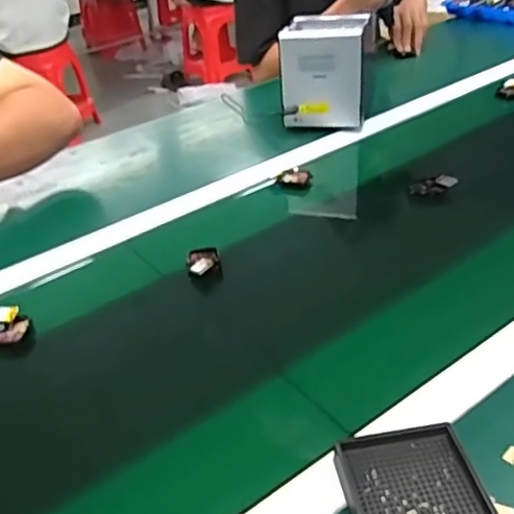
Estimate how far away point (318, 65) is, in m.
0.91
